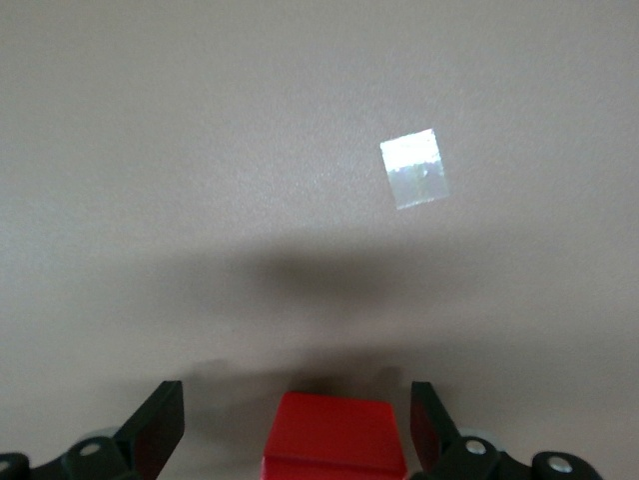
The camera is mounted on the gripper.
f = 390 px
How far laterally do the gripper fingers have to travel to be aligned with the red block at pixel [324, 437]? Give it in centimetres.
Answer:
1.1 cm right
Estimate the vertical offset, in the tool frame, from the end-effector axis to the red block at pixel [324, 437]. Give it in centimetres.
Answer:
0.6 cm down
